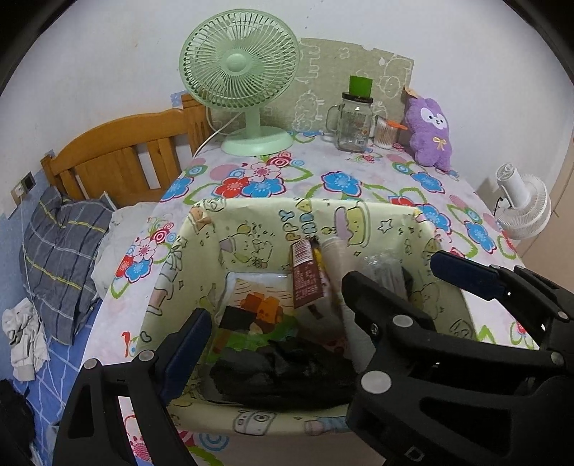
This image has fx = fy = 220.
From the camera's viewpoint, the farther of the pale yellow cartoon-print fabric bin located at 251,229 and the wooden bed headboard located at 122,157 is the wooden bed headboard.
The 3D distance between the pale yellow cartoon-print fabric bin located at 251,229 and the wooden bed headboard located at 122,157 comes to 737 millimeters.
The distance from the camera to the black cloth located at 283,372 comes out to 90 millimeters.
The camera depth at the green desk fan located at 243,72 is 273 millimeters.
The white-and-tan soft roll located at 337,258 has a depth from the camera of 134 millimeters.
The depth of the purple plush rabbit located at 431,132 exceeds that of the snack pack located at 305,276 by 272 millimeters.
